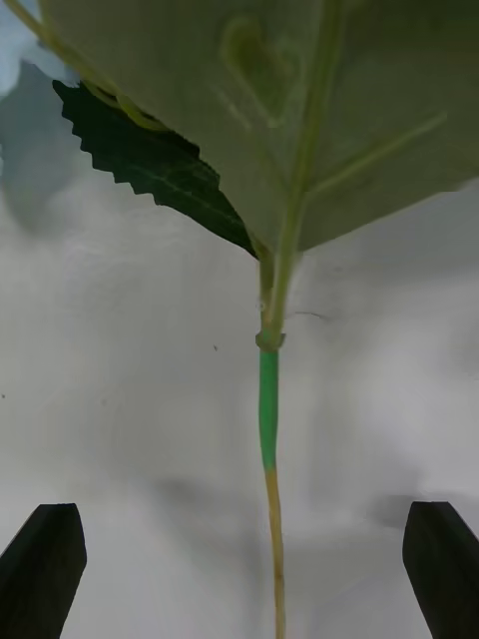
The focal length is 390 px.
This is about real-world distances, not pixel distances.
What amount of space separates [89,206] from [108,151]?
18 millimetres

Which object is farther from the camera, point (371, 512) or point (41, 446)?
point (41, 446)

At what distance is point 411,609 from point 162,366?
10.2 cm

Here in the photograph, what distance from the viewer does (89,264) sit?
112 mm

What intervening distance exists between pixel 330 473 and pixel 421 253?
0.210ft

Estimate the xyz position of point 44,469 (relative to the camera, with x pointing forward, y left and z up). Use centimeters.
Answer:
(13.3, 6.5, -5.1)

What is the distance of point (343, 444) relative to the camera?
0.107 meters

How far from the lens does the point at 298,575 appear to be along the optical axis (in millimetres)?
120

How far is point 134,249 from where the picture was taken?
107mm

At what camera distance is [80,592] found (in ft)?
0.471

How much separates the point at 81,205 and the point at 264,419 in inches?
3.09

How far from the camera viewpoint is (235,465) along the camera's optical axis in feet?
0.381

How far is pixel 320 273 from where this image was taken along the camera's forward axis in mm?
98

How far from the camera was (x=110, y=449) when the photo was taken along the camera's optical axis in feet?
0.410

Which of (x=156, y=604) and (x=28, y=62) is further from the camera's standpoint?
(x=156, y=604)

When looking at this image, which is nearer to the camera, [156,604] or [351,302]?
[351,302]

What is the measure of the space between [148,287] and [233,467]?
5.9 cm

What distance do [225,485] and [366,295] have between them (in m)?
0.070

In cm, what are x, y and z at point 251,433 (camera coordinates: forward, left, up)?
(11.2, -0.5, -3.2)

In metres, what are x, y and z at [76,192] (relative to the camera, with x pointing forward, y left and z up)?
(0.107, 0.044, 0.035)

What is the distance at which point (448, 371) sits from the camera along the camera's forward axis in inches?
3.80
